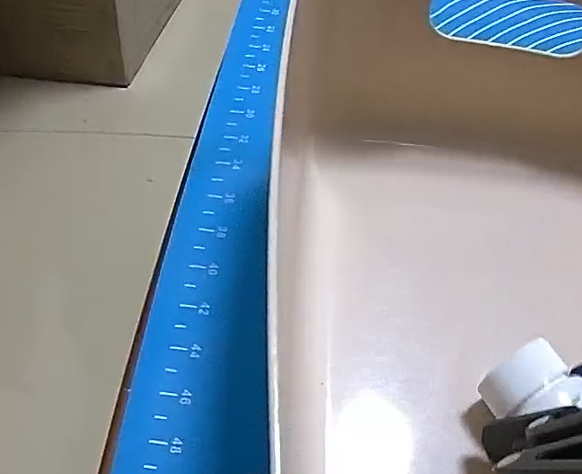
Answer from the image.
Pixel [239, 347] lies at roughly 26 cm from the camera.
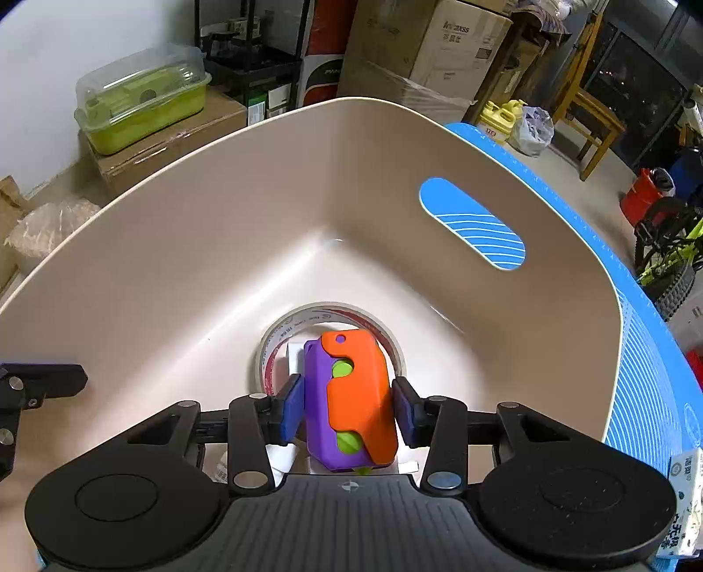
Pixel [536, 138] lies at roughly 125 cm from the camera.
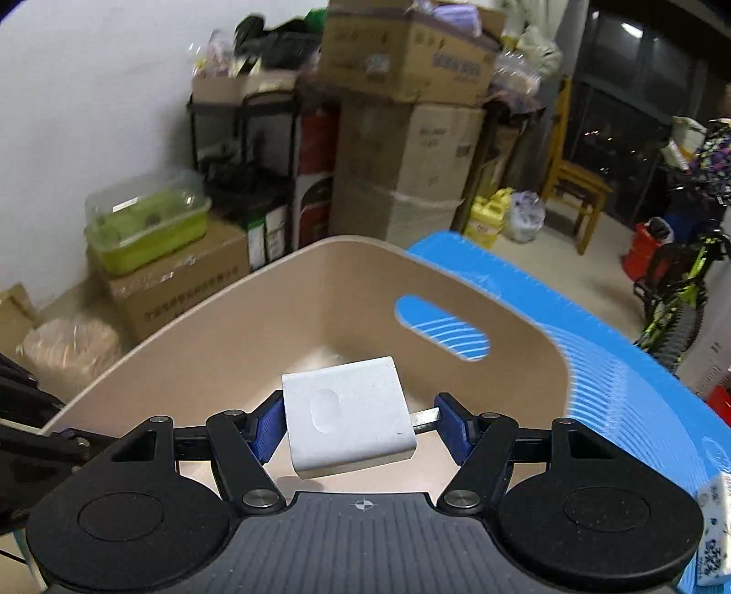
Pixel [241, 540] lies at roughly 5 cm from the camera.
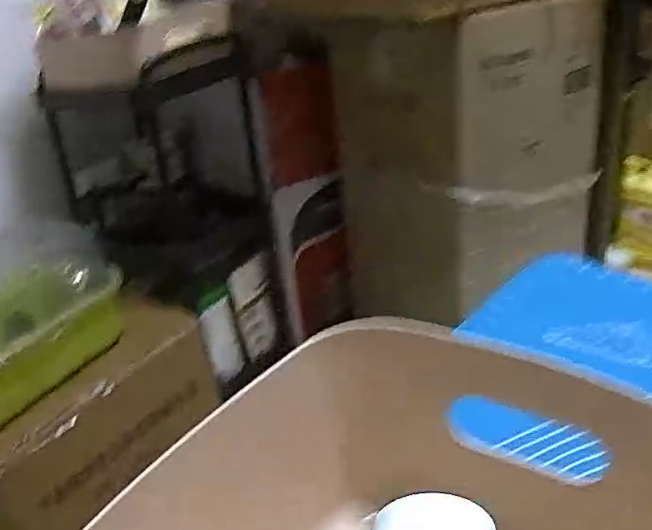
Pixel [345, 95] lies at roughly 105 cm from the camera.
